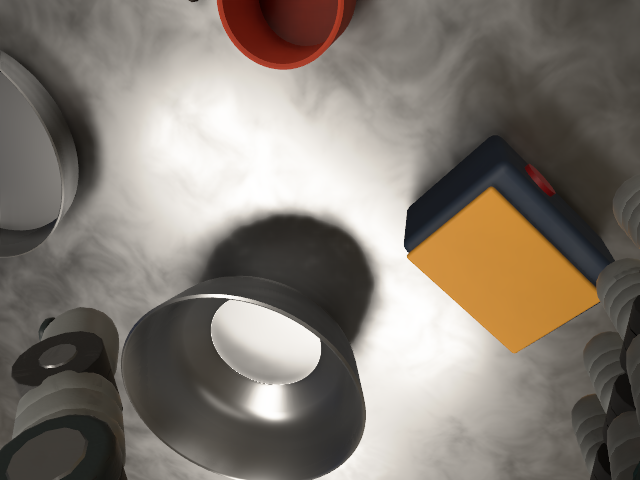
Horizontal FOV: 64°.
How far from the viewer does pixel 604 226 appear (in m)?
0.464

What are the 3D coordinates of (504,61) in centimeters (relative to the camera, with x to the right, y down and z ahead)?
(15.1, -14.6, 41.5)

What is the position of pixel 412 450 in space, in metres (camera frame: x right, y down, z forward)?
(0.118, 0.269, 0.649)

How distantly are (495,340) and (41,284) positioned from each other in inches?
21.56

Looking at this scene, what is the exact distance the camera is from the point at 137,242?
0.576 meters

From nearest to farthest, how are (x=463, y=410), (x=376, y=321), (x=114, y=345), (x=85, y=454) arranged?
(x=85, y=454) < (x=114, y=345) < (x=376, y=321) < (x=463, y=410)

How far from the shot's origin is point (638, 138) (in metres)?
0.424

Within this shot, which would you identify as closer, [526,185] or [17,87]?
[526,185]

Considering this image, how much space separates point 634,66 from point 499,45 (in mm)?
105

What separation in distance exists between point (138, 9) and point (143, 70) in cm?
5.3

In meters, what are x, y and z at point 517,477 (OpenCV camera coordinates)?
(0.247, 0.297, 0.636)

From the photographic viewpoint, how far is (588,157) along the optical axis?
0.438 m

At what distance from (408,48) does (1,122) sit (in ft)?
1.382

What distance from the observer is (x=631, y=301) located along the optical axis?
0.116 metres

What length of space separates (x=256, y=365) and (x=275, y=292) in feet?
0.569

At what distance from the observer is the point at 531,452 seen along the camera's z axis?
611 mm

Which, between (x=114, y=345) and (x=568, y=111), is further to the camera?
(x=568, y=111)

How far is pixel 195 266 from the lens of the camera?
1.890ft

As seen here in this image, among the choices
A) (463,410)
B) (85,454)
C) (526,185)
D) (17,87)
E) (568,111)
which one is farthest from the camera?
(463,410)

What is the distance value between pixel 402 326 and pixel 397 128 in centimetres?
22.2

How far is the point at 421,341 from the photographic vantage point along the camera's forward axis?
0.565 metres

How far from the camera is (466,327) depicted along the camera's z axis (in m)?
0.545

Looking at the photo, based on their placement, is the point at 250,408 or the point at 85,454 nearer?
the point at 85,454
